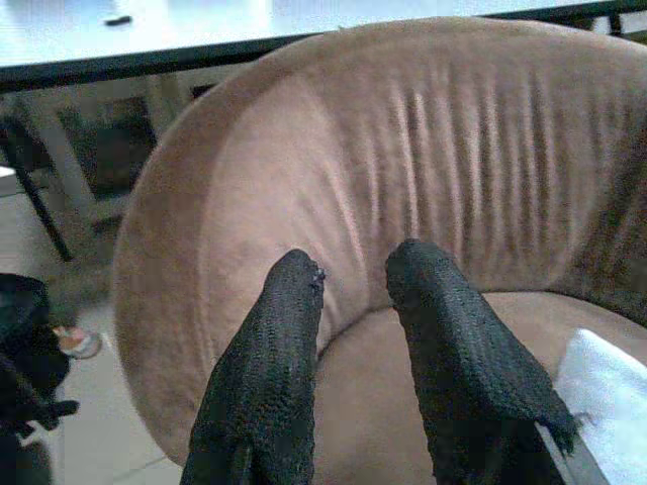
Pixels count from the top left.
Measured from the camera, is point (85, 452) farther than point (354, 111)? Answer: Yep.
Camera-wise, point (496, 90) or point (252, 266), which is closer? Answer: point (252, 266)
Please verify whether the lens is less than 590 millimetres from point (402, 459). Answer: Yep.
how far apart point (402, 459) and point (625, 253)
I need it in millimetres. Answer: 422
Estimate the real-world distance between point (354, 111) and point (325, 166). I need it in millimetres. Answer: 81
